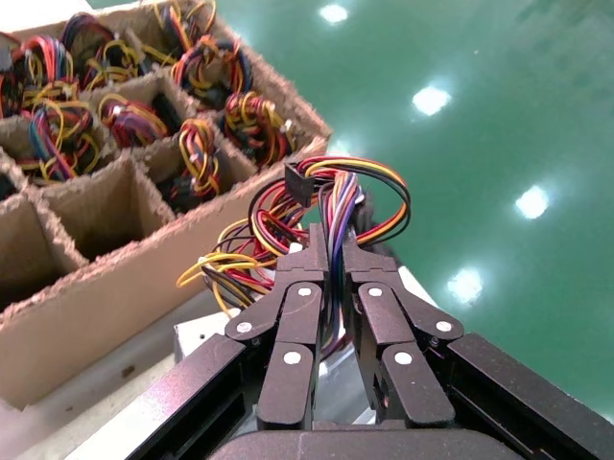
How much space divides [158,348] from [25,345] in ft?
0.42

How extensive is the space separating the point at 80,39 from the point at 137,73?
0.06 m

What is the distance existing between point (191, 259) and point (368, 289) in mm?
311

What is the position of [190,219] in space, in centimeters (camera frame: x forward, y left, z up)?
(36.2, 10.1, 0.9)

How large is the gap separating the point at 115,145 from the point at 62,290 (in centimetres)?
16.5

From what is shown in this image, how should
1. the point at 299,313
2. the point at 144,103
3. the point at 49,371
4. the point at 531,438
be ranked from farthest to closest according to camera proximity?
1. the point at 144,103
2. the point at 49,371
3. the point at 299,313
4. the point at 531,438

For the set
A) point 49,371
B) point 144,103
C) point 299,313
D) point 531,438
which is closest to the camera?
point 531,438

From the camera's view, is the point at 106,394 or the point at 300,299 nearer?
the point at 300,299

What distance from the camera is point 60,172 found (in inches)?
14.36

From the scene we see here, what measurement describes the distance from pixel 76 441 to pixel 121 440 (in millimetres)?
366

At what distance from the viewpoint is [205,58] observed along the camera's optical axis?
45.2 cm

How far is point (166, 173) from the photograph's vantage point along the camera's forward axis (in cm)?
44.3

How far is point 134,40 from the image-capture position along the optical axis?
462 mm

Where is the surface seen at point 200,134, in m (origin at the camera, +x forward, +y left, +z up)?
(0.385, 0.098, 0.088)

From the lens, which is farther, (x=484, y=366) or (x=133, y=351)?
(x=133, y=351)

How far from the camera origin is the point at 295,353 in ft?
0.30

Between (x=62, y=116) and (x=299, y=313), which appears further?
(x=62, y=116)

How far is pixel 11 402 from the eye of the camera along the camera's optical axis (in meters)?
0.34

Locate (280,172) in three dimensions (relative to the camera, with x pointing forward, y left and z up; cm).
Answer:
(42.0, 2.6, 5.8)

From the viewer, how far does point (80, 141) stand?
422 mm

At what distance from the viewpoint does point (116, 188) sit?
0.41m

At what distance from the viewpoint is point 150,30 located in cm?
47.6

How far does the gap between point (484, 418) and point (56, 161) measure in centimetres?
38.4
